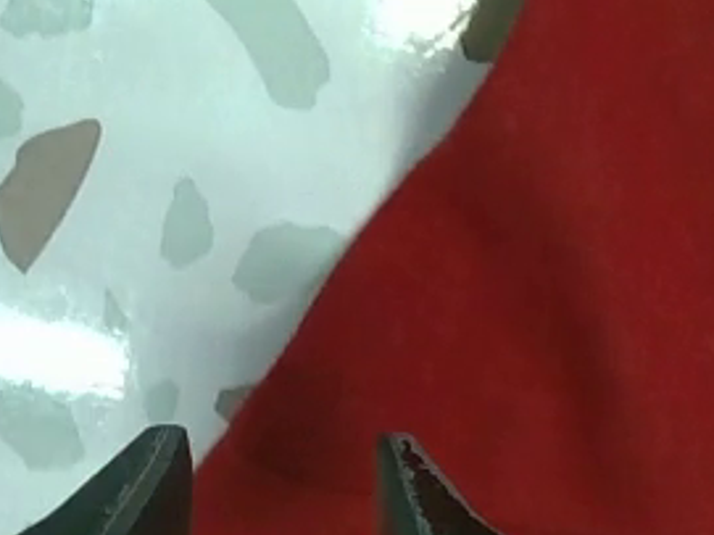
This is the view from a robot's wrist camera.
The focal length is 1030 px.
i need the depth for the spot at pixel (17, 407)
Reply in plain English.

Roughly 17.4 cm.

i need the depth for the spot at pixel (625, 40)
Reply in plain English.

Roughly 16.6 cm.

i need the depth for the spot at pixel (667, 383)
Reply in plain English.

Roughly 18.0 cm.

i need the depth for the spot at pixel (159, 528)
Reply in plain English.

Roughly 11.8 cm.

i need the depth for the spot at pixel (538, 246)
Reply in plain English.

Roughly 17.3 cm.

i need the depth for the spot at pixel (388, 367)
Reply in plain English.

Roughly 17.6 cm.

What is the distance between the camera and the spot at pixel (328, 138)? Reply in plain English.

The spot at pixel (328, 138) sits about 16.7 cm away.

